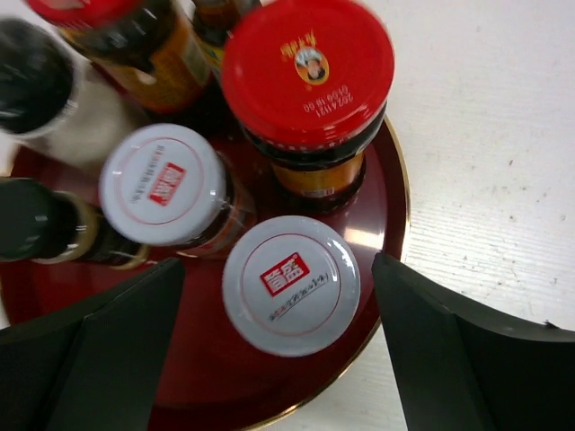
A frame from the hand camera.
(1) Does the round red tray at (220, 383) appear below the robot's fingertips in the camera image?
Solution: yes
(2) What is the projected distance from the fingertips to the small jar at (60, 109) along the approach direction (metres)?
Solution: 0.09 metres
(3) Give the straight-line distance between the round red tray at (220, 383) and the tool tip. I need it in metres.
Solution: 0.14 metres
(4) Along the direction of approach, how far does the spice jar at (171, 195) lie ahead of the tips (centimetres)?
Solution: 4 centimetres
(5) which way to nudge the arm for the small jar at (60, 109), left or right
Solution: left
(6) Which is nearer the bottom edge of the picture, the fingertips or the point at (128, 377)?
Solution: the point at (128, 377)
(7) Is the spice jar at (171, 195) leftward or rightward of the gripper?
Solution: left
